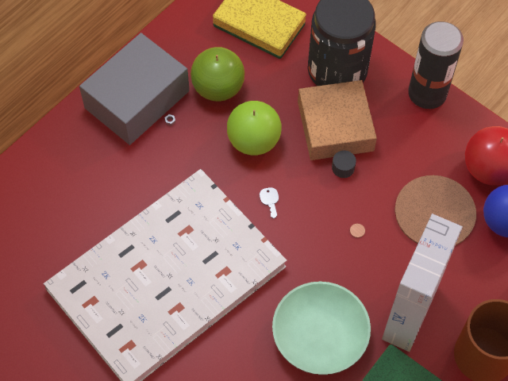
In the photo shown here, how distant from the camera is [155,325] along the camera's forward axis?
1.306 meters

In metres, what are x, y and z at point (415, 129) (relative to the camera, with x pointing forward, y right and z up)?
(1.459, 0.216, 0.081)

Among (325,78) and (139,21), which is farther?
(139,21)

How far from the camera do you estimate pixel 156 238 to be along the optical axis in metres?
1.359

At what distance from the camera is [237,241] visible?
4.456ft

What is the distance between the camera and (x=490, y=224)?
1357 mm

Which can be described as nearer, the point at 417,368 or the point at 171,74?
the point at 417,368

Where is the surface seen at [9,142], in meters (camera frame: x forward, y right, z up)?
(1.691, -0.380, 0.075)

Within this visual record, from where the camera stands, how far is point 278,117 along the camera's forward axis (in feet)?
4.629

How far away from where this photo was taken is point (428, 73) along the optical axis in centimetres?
139.8

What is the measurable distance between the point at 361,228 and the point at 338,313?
12.1cm

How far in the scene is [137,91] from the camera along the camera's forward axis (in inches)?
55.80

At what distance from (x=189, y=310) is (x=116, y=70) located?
13.44 inches

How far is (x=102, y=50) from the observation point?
1745 mm

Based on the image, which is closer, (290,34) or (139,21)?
(290,34)

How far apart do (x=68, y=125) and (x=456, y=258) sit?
539mm

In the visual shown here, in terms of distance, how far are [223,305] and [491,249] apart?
1.146 ft
